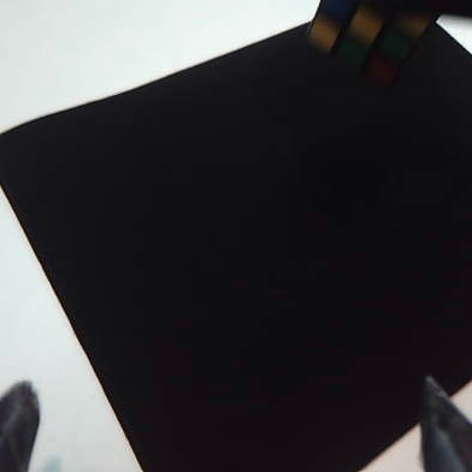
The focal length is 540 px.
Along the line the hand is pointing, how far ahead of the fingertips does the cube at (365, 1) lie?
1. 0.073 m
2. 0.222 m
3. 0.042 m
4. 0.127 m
2

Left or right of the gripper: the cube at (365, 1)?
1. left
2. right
2

